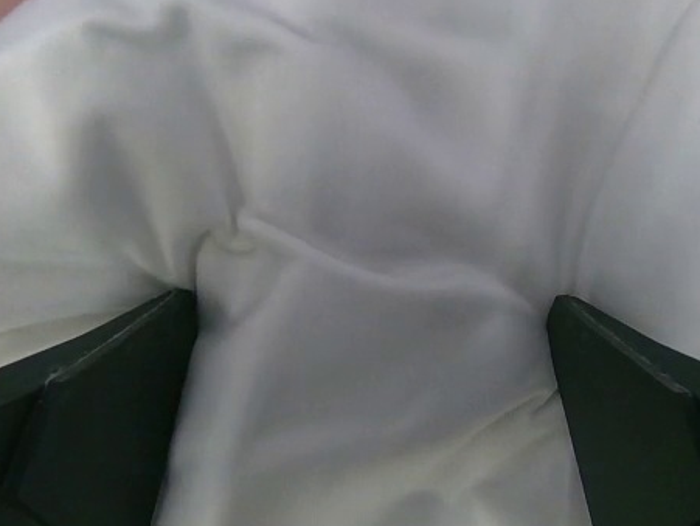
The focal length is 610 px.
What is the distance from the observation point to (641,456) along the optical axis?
9.7 centimetres

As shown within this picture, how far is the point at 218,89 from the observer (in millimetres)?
126

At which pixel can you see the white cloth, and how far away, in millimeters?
(426, 145), 130 millimeters

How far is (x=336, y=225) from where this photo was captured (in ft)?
0.425

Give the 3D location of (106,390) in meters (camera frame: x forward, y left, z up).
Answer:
(0.104, 0.040, -0.021)

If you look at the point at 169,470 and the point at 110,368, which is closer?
the point at 110,368

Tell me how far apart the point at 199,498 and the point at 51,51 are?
9.2 cm

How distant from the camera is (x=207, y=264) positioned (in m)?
0.130

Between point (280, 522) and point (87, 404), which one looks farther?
point (280, 522)

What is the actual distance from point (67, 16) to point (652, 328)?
0.443ft

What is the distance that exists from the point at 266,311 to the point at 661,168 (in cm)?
9.1

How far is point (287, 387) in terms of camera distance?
127mm

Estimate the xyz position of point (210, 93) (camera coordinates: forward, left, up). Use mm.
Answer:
(126, 29, 35)

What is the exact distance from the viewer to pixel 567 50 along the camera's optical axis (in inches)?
5.26

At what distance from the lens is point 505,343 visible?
0.432 feet

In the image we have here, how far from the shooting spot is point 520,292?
13.3cm
